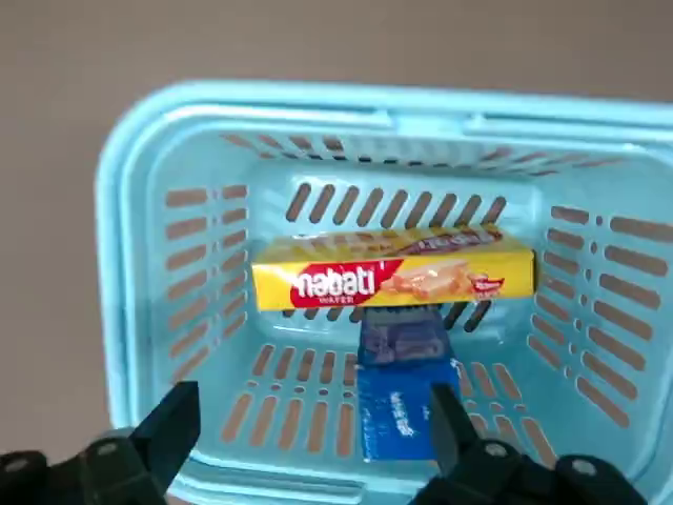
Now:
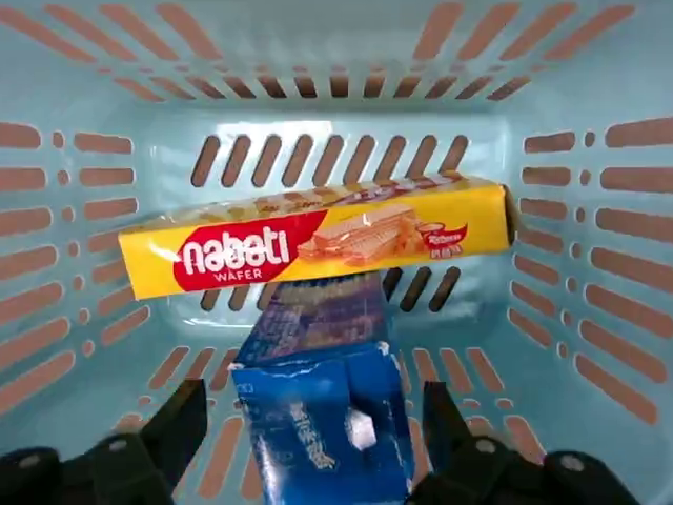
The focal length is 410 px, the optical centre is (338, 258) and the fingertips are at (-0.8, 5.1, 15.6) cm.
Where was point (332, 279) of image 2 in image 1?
[403, 307]
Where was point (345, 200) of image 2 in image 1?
[412, 247]
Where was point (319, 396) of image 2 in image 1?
[411, 390]
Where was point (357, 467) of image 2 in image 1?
[426, 436]
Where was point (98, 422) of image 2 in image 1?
[223, 398]
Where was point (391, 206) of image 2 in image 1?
[450, 259]
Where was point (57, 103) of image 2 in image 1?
[216, 169]
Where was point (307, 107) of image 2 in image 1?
[382, 169]
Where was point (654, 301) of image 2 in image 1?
[635, 344]
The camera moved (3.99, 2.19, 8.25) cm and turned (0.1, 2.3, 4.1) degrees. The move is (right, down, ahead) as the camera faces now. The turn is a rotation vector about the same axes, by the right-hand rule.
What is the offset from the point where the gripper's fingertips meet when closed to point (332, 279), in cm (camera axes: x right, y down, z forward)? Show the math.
In image 1: (403, 307)
Lens distortion: small
Without the rotation = (403, 307) rotated by (-0.1, -2.3, -4.1) degrees = (390, 303)
Shift in x = 390 − 332 = 58 px
Pixels from centre = 390 − 338 = 52 px
Depth = (focal length × move right − pixels from centre × move ahead) ÷ shift = (410 × 3.99 − 52 × 8.25) ÷ 58 = (1635.9 − 429) ÷ 58 = 1206.9 ÷ 58 = 20.8 cm
Right of the camera = (x − centre x) × depth ÷ focal length = (332 − 338) × 20.8 ÷ 410 = -0.3 cm
Down from the camera = (y − centre y) × depth ÷ focal length = (279 − 258) × 20.8 ÷ 410 = 1.1 cm
From the fingertips = (right, down, depth) − fingertips = (-0.3, 1.1, 20.8) − (-0.8, 5.1, 15.6) = (0.5, -4.0, 5.2) cm
Would the fingertips close on that exact spot? no
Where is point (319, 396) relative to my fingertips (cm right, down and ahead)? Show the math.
In image 1: (411, 390)
Lens distortion: small
Without the rotation = (411, 390) rotated by (-0.1, -2.3, -4.1) degrees = (403, 385)
Shift in x = 403 − 319 = 84 px
Pixels from centre = 403 − 338 = 65 px
Depth = (focal length × move right − pixels from centre × move ahead) ÷ shift = (410 × 3.99 − 65 × 8.25) ÷ 84 = (1635.9 − 536.25) ÷ 84 = 1099.65 ÷ 84 = 13.1 cm
Right of the camera = (x − centre x) × depth ÷ focal length = (319 − 338) × 13.1 ÷ 410 = -0.6 cm
Down from the camera = (y − centre y) × depth ÷ focal length = (396 − 258) × 13.1 ÷ 410 = 4.4 cm
From the fingertips = (right, down, depth) − fingertips = (-0.6, 4.4, 13.1) − (-0.8, 5.1, 15.6) = (0.2, -0.7, -2.5) cm
Would the fingertips close on that exact spot? yes
